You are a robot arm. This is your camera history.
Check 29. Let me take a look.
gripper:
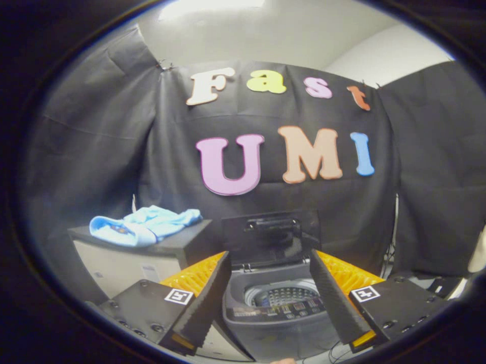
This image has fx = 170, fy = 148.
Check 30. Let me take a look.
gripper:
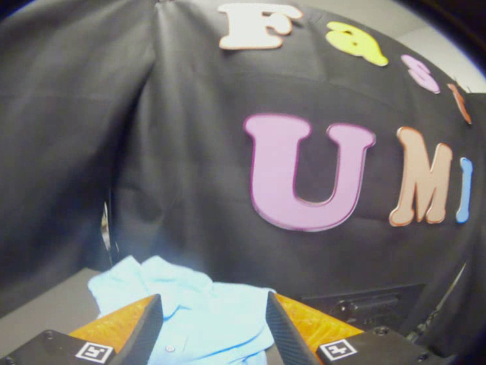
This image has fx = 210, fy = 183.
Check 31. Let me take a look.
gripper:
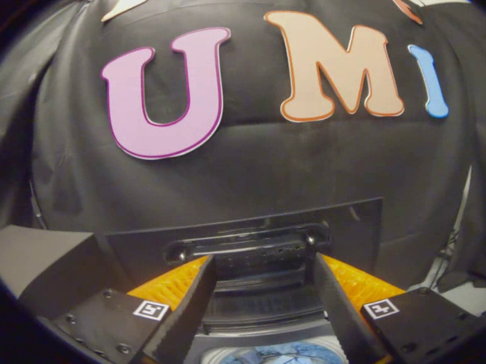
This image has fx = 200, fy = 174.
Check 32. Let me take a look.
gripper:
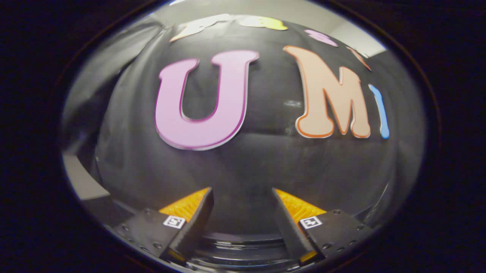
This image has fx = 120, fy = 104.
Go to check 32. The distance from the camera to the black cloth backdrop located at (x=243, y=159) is 21.9 cm.
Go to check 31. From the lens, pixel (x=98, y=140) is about 37.2 cm away.
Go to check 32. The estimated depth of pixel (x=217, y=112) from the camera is 21.8 cm.
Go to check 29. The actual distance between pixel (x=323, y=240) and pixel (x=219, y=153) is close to 69.9 cm.
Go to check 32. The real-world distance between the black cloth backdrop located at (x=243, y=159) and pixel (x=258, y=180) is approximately 5.3 cm.
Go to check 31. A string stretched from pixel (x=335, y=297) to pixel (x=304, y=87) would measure 38.3 cm.
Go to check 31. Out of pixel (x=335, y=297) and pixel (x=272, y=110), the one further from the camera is pixel (x=272, y=110).
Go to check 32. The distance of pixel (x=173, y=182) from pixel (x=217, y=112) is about 19.3 cm.
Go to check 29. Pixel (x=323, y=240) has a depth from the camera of 70.0 cm.
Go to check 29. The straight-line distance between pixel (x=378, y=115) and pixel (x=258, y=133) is 91.3 cm.
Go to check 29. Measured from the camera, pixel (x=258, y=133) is 75.6 cm away.
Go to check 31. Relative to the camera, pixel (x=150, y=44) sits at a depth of 32.1 cm.
